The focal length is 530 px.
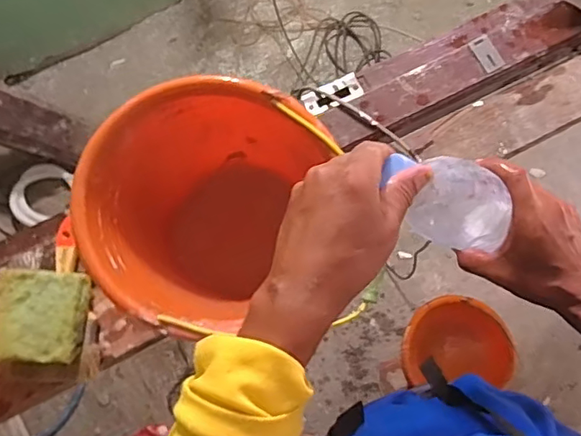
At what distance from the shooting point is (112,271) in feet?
1.910

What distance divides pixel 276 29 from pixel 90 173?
1176mm

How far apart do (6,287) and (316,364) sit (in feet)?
2.875

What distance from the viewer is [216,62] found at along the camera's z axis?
163.7 cm

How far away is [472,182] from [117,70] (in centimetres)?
148.8

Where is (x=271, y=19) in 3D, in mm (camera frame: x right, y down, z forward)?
(-49, -609, 1631)

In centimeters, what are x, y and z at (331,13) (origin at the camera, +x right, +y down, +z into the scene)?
(13.5, -63.2, 162.4)

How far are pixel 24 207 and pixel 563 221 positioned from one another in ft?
4.835

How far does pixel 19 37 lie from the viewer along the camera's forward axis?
1.538 m

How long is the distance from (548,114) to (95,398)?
1.306 meters

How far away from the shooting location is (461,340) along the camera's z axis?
1242 millimetres

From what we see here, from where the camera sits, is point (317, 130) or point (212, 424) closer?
point (212, 424)

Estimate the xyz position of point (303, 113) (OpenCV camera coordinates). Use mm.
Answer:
(18, -116, 586)

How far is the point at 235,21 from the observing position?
1647mm

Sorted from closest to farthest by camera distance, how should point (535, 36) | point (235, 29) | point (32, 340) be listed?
point (32, 340)
point (535, 36)
point (235, 29)

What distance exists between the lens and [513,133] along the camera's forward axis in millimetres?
761

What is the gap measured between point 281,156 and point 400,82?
231 mm

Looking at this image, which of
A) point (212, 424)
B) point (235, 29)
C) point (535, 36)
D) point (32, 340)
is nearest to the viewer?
point (212, 424)

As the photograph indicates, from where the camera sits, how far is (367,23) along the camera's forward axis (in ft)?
5.198

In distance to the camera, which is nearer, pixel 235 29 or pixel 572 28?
pixel 572 28

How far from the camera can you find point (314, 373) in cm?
142.9

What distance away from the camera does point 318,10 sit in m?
1.638
